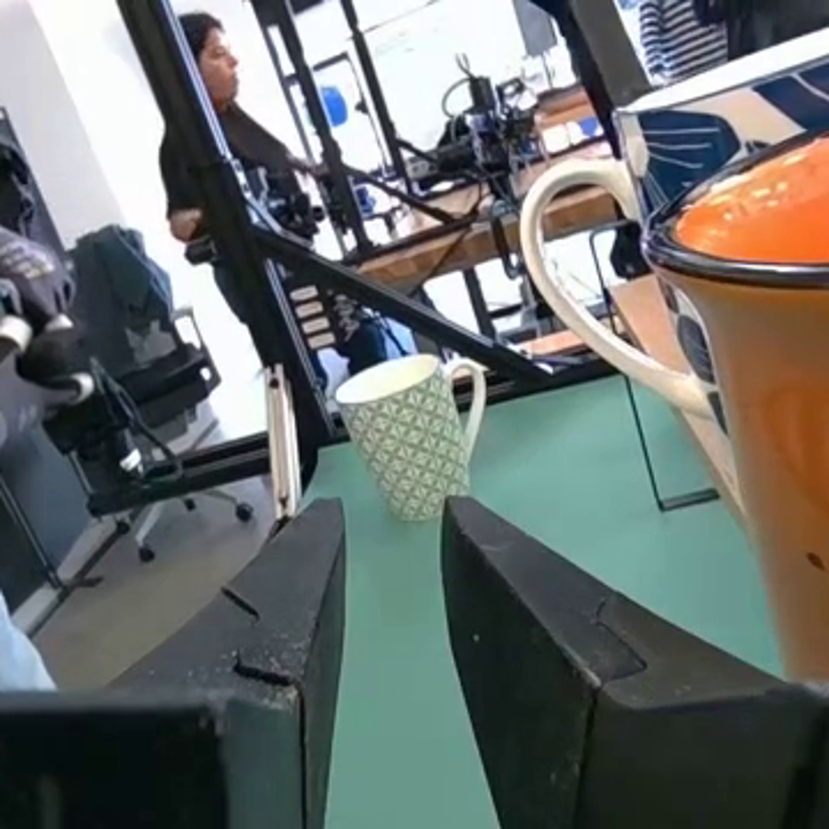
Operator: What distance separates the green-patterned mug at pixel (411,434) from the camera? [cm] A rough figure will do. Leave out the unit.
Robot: 52
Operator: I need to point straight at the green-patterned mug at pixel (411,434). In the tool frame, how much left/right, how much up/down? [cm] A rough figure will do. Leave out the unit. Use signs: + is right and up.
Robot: (4, -14)
